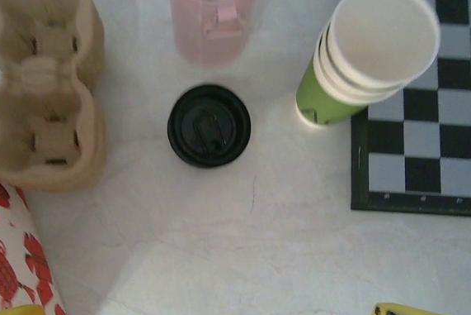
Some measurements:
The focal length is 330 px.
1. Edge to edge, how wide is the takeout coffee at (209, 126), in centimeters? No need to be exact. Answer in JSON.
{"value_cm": 9}
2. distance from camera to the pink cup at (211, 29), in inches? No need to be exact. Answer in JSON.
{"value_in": 13}
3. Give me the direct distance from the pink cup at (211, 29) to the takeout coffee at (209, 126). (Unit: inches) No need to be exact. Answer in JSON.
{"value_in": 4}
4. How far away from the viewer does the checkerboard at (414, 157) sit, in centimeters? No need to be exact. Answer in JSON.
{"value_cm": 35}
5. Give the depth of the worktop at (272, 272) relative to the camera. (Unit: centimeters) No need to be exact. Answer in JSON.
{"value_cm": 37}
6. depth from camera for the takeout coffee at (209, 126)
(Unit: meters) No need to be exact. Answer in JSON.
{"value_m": 0.37}
